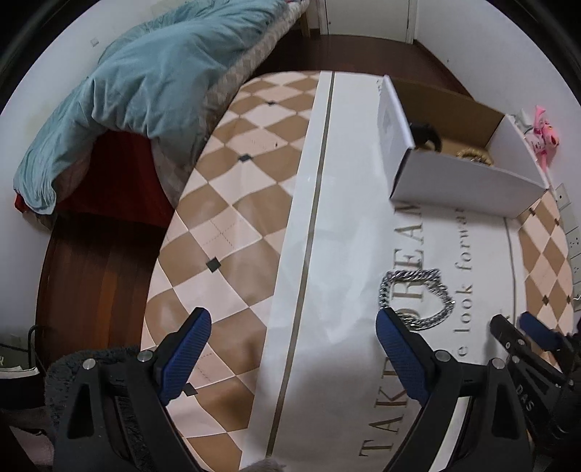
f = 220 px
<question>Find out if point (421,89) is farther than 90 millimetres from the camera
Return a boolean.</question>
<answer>True</answer>
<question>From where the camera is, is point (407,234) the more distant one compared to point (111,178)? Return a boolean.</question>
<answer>False</answer>
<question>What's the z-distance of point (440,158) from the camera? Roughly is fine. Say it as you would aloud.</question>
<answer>One hundred twenty-eight millimetres</answer>
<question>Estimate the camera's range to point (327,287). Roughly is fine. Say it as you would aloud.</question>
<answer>One hundred seventy-four millimetres</answer>
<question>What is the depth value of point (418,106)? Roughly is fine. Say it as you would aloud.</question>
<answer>One hundred ninety-one millimetres</answer>
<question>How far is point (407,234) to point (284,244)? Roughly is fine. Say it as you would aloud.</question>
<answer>One hundred ten millimetres</answer>
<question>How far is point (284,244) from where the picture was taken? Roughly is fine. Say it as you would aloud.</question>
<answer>One hundred ninety-one millimetres</answer>
